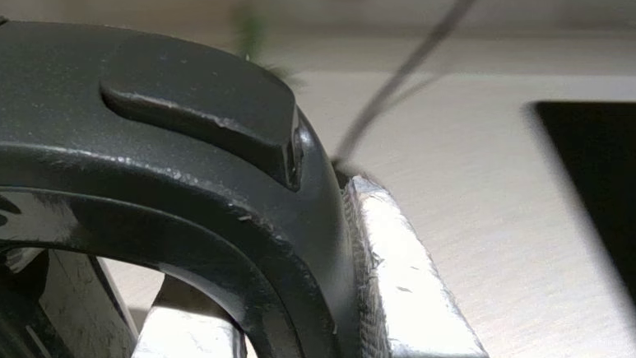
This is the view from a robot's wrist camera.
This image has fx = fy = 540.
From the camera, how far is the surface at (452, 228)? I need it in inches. 18 in
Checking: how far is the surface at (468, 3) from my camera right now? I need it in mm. 564 mm
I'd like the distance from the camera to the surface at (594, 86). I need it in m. 0.62 m
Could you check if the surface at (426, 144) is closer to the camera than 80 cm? yes
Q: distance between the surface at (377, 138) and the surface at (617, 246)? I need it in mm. 221 mm
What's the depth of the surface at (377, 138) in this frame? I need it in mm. 542 mm
